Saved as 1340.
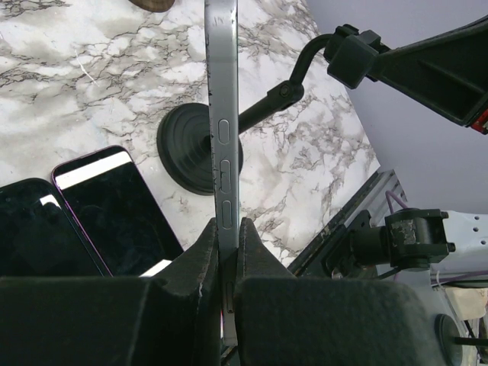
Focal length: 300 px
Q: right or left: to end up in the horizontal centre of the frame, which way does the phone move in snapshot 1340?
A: right
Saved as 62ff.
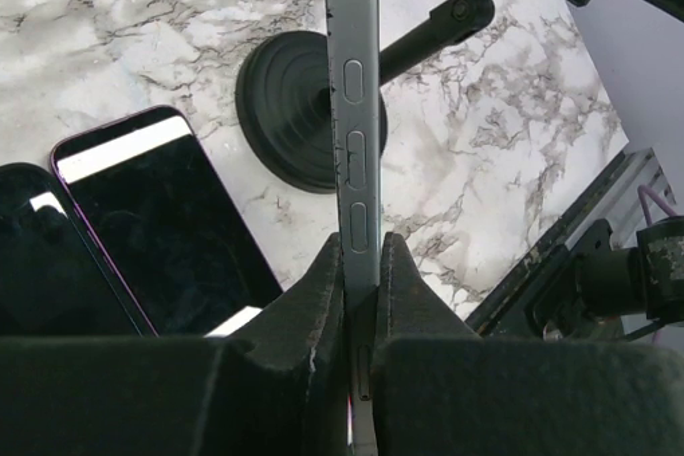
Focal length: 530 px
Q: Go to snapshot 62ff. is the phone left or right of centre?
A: left
